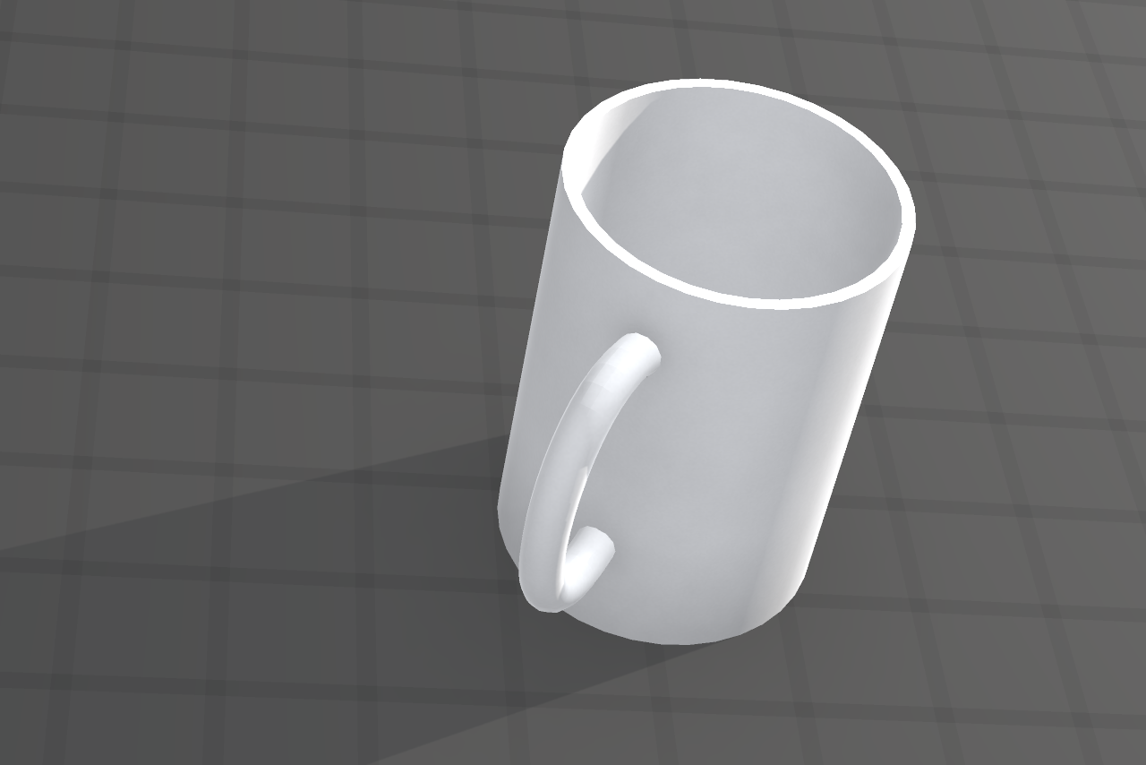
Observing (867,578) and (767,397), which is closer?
(767,397)

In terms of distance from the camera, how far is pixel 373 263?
65.6 centimetres

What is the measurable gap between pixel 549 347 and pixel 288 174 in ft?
0.535

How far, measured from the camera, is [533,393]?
556 millimetres

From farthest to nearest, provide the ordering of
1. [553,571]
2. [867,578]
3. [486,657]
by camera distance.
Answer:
[867,578] → [486,657] → [553,571]

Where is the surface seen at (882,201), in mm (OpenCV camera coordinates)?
(69, -40, 546)

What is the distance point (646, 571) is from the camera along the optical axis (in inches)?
21.95

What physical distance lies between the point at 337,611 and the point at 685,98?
0.142m

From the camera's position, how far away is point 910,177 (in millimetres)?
720

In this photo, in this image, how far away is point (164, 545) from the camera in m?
0.573

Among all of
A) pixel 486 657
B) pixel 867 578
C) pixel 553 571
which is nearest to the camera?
pixel 553 571

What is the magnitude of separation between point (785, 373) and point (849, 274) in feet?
0.187

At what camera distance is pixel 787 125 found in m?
0.560

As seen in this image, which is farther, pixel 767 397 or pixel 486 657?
pixel 486 657

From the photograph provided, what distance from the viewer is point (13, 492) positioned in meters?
0.578

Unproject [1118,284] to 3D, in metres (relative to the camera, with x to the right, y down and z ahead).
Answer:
(0.156, -0.028, 0.699)

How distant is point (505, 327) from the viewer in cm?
64.6

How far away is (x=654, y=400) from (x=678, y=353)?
15 millimetres

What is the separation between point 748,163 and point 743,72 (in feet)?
0.599

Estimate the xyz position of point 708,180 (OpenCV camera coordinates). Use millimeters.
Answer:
(32, -47, 574)

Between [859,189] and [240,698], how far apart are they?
0.590 ft

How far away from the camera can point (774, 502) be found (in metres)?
0.548
